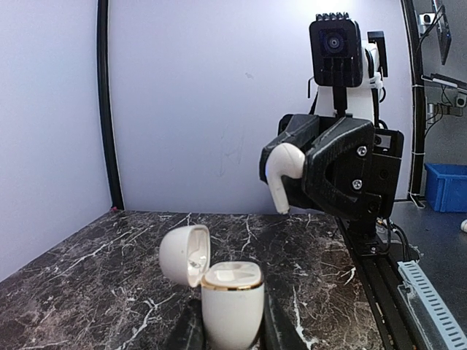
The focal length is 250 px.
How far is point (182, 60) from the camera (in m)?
0.712
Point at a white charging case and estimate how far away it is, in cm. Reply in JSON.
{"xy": [232, 287], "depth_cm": 7.4}
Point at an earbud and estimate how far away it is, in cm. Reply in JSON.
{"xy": [286, 160], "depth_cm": 10.6}
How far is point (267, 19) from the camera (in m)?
0.627
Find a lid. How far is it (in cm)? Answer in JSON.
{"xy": [177, 270], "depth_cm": 7.6}
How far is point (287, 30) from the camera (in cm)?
62.4
